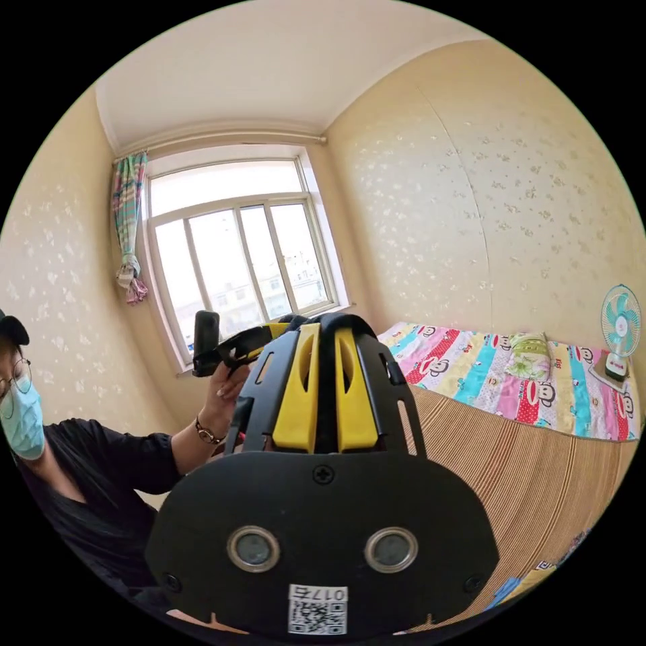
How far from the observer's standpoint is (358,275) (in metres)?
2.118

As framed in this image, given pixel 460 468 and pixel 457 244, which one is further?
pixel 457 244

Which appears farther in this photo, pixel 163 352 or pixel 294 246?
pixel 294 246

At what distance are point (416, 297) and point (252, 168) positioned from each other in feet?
7.418

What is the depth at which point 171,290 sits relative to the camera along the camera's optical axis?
55.11 inches

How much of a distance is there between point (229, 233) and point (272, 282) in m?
0.684

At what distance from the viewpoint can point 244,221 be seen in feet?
5.476

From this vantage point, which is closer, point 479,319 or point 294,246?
point 479,319

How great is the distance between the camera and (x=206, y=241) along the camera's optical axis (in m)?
1.511

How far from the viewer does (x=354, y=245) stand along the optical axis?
2.050 meters

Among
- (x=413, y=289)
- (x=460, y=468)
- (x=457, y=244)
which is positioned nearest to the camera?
(x=460, y=468)

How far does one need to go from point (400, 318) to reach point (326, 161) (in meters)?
2.076

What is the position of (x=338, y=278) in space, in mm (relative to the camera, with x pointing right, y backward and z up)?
(218, -2088, 592)

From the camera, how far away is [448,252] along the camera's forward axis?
1.198 m

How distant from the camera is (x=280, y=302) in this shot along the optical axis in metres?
1.959

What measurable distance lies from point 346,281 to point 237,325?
1.253 meters

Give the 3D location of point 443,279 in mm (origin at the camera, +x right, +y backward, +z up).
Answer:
(1024, -1324, 422)

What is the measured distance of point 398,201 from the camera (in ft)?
4.454

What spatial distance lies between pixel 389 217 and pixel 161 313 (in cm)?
224.7

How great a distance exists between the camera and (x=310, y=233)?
6.720 feet

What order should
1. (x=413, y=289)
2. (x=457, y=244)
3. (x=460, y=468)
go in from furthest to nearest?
1. (x=413, y=289)
2. (x=457, y=244)
3. (x=460, y=468)

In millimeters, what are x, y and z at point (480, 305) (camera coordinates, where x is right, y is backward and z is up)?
(1222, -1111, 189)

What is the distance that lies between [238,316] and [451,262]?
1.956 metres
